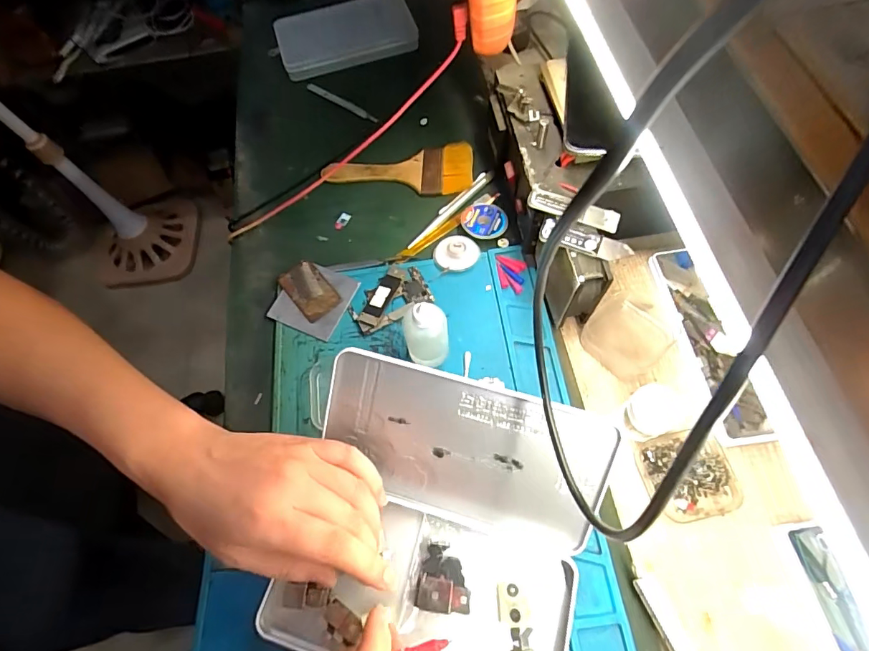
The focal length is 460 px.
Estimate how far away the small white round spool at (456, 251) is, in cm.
44.9
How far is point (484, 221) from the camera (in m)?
0.455
